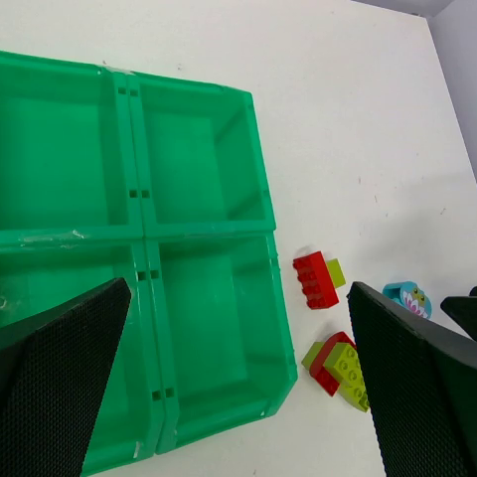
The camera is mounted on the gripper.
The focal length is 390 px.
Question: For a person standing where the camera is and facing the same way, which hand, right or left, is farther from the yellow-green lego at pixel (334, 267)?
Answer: Left

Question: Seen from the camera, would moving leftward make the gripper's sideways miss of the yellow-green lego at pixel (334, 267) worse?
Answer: Yes

